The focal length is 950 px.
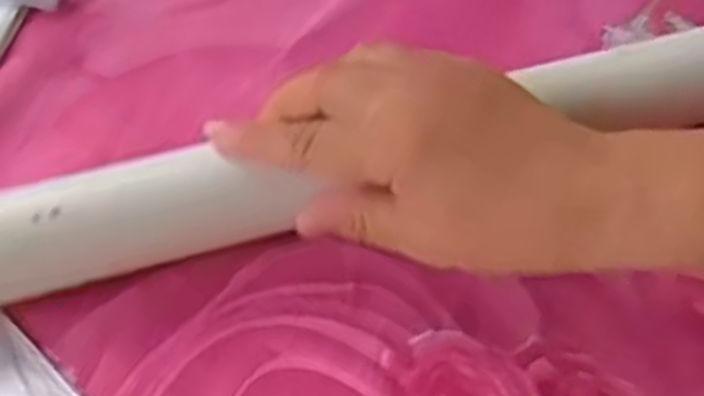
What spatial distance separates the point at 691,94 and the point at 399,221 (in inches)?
5.76

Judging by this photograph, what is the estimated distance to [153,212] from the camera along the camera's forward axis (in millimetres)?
340

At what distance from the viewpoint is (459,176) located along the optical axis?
322mm

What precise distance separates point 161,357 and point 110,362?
0.02 metres

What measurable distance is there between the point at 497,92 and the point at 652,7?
0.546 ft

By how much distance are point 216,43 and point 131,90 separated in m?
0.05

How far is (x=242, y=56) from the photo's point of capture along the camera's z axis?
1.394 feet

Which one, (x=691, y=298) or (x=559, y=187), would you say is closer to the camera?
(x=559, y=187)

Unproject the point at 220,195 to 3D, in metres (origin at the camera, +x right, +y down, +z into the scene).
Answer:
(-0.048, -0.001, 0.344)

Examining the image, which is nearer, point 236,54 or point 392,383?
point 392,383

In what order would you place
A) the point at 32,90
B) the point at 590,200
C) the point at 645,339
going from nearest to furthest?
the point at 590,200, the point at 645,339, the point at 32,90

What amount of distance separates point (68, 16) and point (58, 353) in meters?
0.17

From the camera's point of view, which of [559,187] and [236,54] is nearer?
[559,187]

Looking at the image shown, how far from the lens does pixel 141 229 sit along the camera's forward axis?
34.1 centimetres

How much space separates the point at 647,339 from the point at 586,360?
0.03 metres

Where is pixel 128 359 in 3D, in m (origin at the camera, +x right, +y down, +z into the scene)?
(-0.080, 0.058, 0.338)

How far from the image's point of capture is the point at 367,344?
34.8 centimetres

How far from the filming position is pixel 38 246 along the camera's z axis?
1.081 feet

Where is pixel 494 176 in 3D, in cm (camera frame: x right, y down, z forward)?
(4.7, -0.7, 31.9)

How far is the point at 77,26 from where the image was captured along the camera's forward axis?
1.398 feet

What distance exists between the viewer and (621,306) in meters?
0.36

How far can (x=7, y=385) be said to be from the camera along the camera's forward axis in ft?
1.08

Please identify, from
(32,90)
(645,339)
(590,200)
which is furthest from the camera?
(32,90)
